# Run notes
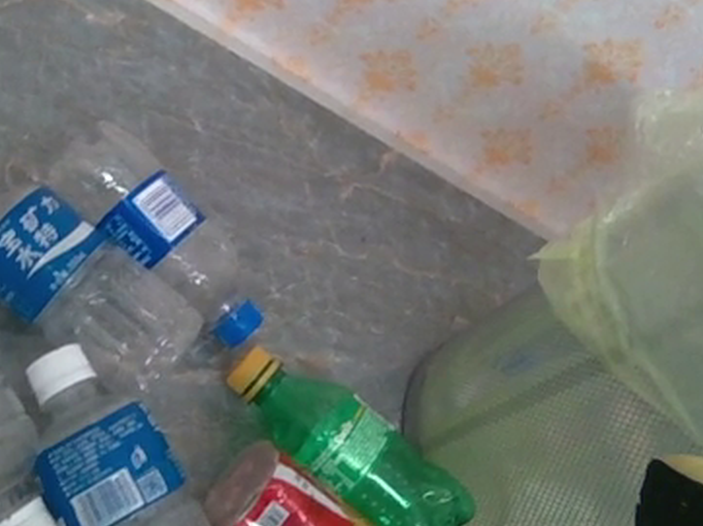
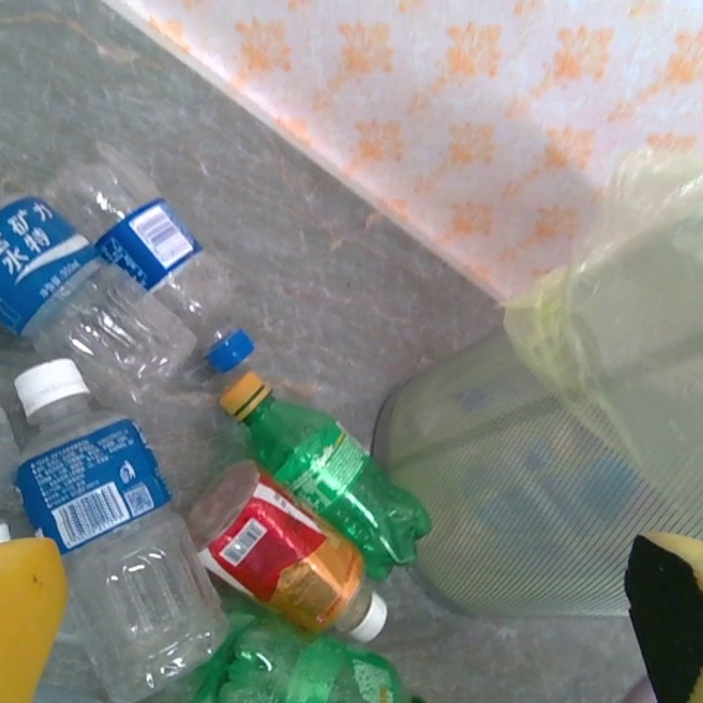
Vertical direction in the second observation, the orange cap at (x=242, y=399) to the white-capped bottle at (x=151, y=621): down.
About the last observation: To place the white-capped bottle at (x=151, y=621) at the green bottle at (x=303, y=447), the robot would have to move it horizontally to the right in the image.
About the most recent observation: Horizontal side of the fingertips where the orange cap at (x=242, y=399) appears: left
